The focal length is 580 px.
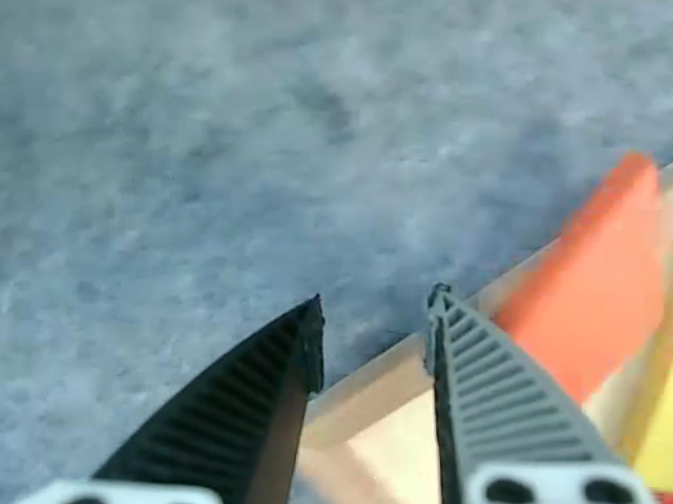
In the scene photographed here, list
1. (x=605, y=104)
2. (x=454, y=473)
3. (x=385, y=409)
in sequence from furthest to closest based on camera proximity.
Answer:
(x=385, y=409)
(x=605, y=104)
(x=454, y=473)

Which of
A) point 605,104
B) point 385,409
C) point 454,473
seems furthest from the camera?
point 385,409

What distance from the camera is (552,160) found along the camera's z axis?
0.119m

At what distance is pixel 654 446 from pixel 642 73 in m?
0.082

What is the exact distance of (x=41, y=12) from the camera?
0.375 ft

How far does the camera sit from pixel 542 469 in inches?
2.90

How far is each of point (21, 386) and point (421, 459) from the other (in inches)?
3.92

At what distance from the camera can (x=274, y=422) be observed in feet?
0.320

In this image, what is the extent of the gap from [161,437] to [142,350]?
55 mm

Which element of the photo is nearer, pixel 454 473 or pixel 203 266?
pixel 454 473

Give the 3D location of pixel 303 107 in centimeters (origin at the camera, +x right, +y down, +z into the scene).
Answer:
(-0.7, -3.0, 11.8)

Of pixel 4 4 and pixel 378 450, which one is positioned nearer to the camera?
pixel 4 4

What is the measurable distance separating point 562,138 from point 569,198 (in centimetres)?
1.3

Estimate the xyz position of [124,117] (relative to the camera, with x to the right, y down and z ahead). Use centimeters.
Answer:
(-4.4, -2.8, 12.1)

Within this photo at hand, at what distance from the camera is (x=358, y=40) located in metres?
0.113

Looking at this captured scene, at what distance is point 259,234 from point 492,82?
58mm

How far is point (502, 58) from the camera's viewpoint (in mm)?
112

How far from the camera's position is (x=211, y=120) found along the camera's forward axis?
0.120 m

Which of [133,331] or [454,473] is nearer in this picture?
[454,473]

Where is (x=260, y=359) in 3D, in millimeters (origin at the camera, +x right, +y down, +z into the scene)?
(-14, 20, 107)

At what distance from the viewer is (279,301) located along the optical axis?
0.134 metres

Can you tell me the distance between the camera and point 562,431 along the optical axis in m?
0.081

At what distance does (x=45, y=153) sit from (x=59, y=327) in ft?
0.135
